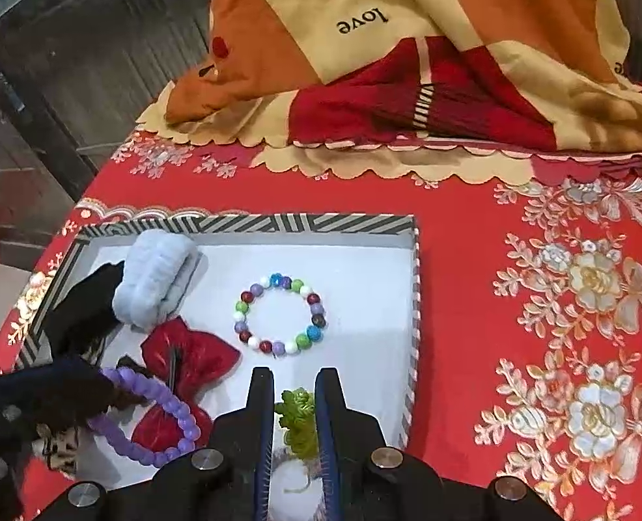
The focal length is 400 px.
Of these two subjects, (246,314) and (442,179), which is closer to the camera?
(246,314)

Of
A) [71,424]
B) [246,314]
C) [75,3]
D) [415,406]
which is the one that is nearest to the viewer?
[71,424]

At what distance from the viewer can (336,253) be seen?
12.42 inches

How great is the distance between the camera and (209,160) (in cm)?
43.5

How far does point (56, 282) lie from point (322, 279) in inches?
10.14

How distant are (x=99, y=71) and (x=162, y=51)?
0.211m

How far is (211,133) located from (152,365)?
29.2 centimetres

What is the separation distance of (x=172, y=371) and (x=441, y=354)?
0.185m

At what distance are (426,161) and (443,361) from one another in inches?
7.53

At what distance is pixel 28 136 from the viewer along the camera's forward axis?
942mm

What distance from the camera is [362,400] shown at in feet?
0.801

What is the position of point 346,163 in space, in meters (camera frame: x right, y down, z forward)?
(0.025, -0.093, 0.377)

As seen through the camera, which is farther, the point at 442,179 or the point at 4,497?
the point at 442,179

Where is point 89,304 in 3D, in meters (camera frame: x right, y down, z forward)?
(-0.195, 0.036, 0.298)

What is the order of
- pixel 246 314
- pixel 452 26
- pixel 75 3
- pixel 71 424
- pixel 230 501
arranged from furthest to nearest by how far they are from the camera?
pixel 75 3, pixel 452 26, pixel 246 314, pixel 71 424, pixel 230 501

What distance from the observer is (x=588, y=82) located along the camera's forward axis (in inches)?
12.07

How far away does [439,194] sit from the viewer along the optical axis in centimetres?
33.8

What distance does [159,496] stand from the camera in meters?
0.059

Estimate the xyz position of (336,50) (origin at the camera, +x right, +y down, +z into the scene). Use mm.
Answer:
(22, -239, 413)

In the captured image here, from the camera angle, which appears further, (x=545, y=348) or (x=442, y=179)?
(x=442, y=179)

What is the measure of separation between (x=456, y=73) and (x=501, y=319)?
0.273 m

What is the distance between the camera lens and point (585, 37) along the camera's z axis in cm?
31.2

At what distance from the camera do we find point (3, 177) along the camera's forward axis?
1223 millimetres
